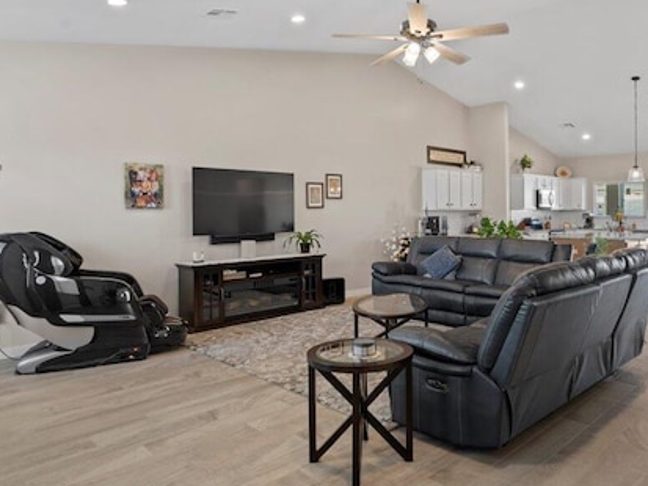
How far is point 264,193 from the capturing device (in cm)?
648

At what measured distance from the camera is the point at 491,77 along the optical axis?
7557 millimetres

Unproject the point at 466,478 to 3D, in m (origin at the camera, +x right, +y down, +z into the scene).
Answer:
(0.71, 1.16, 2.37)

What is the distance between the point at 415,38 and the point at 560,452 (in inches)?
127

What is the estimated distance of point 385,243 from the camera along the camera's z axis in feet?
25.5

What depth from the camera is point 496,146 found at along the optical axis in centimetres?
857

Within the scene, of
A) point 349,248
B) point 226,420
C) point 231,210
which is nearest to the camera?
point 226,420

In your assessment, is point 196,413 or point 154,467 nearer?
point 154,467

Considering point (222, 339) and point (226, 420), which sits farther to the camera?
point (222, 339)

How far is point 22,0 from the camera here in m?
4.01

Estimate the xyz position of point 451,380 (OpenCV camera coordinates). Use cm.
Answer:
(70, 75, 263)

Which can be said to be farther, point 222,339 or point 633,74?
point 633,74

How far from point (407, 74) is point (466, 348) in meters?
6.36

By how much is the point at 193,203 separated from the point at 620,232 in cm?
689

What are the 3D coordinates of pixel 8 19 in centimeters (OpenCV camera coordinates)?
(-255, -185, 440)

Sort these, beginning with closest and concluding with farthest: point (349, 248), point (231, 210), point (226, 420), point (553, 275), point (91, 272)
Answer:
point (553, 275)
point (226, 420)
point (91, 272)
point (231, 210)
point (349, 248)

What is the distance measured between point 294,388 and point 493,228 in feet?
14.3

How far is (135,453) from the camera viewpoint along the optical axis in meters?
2.95

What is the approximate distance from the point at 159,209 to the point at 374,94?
3.67 metres

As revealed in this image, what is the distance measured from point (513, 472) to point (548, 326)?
748 mm

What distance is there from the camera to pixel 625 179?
9.62 m

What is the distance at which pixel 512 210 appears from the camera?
9390mm

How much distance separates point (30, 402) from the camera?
3.89 m
